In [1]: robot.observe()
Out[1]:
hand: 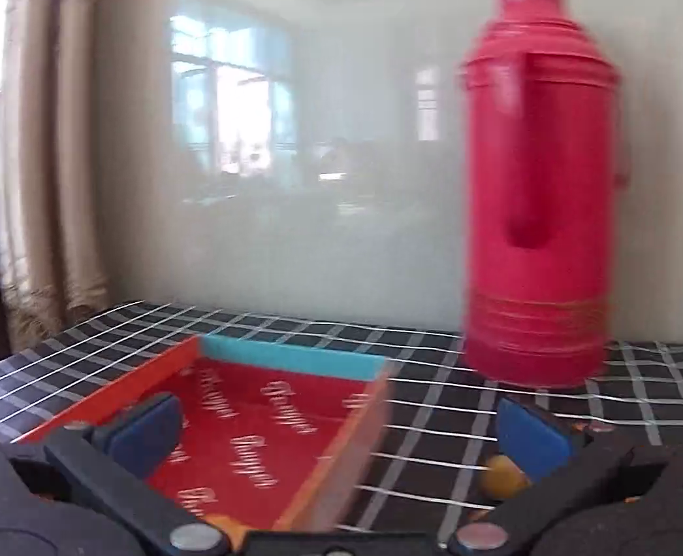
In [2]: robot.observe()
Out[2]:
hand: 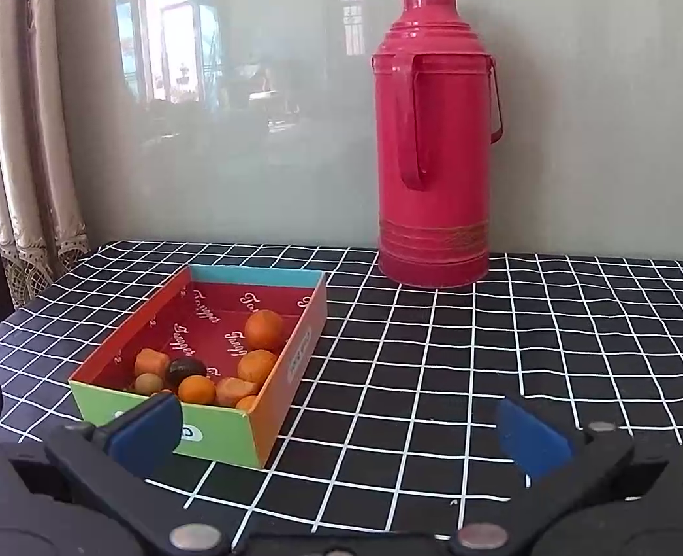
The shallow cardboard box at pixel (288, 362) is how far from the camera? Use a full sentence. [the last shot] From where the picture was taken, the shallow cardboard box at pixel (288, 362) is about 14.9 inches away.
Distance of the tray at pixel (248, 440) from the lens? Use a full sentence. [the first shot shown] In camera coordinates, the tray at pixel (248, 440) has a depth of 13.0 inches.
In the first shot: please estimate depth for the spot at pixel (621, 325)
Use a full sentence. The z-distance from the camera to the spot at pixel (621, 325) is 18.7 inches.
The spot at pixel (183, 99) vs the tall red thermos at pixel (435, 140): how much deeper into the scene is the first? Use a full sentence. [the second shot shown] Measured from the camera, the spot at pixel (183, 99) sits behind the tall red thermos at pixel (435, 140) by 7.9 inches.
